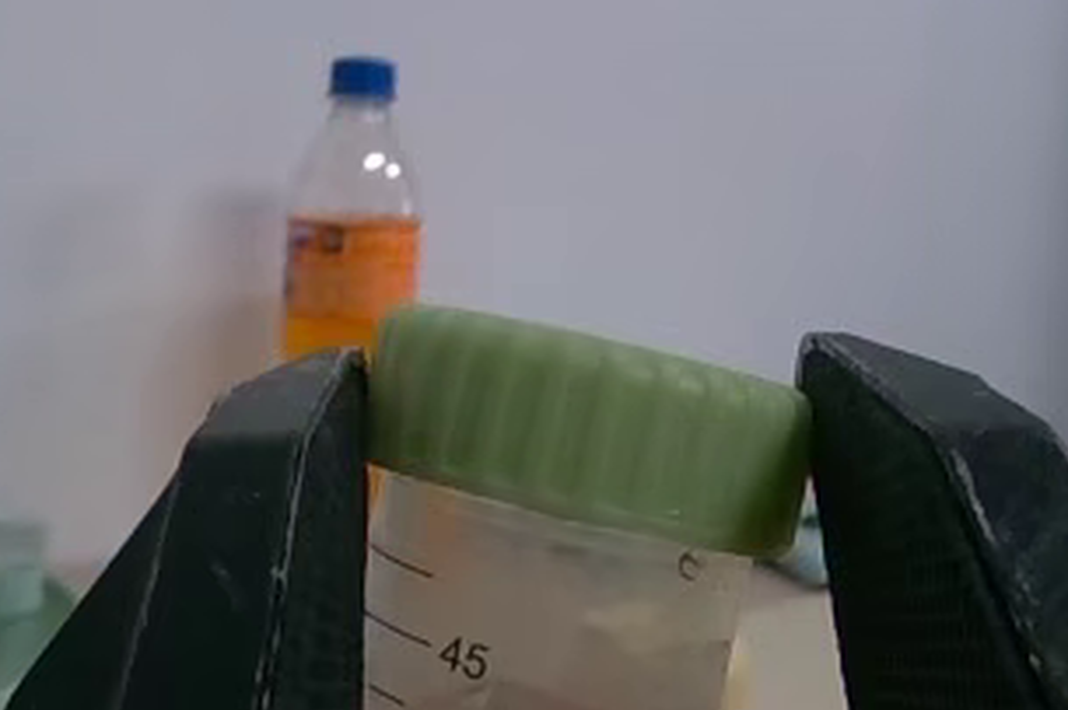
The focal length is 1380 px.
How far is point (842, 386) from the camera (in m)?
0.098
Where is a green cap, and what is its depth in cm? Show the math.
Position in the image: (562, 421)
Edge pixels: (372, 381), (802, 478)
Span in the image = sqrt((802 - 372)**2 + (478 - 381)**2) = 441 px
True span ~ 3.4 cm
Distance from the camera = focal length * true span / span in the image = 1380 * 3.4 / 441 = 10.6 cm
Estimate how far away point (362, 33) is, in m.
0.720
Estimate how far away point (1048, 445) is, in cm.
7.9
